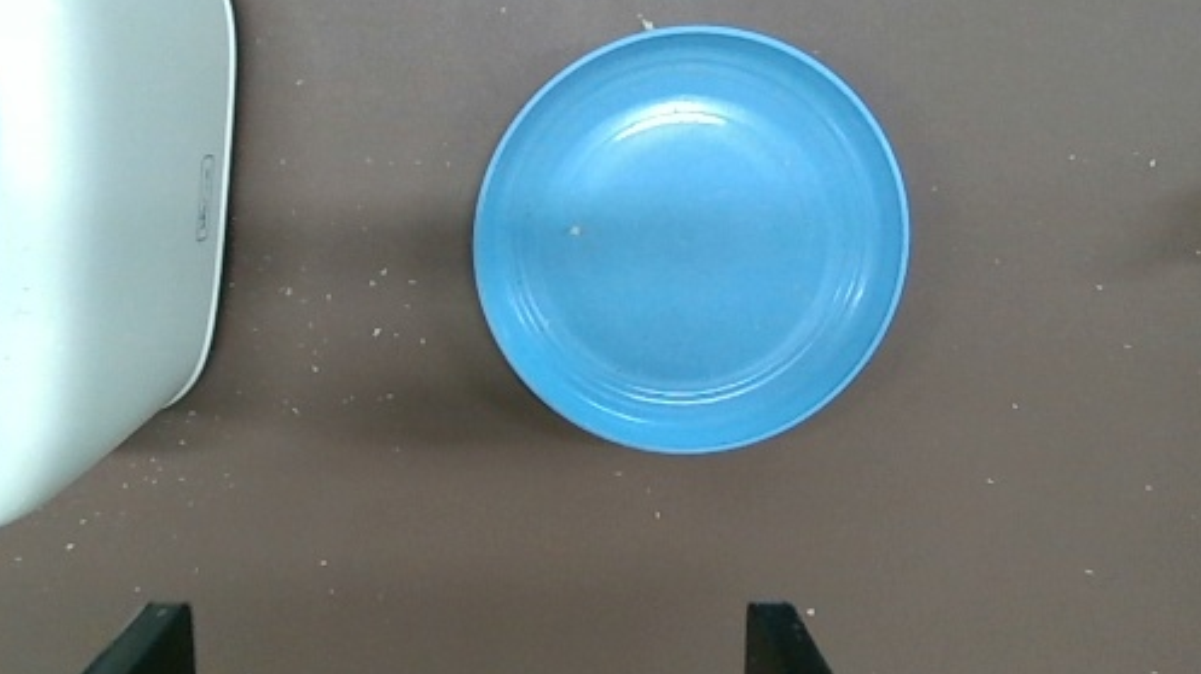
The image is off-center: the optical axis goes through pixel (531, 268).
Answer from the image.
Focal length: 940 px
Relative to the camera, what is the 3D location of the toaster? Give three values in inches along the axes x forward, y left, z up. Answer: (10.8, 6.0, 2.7)
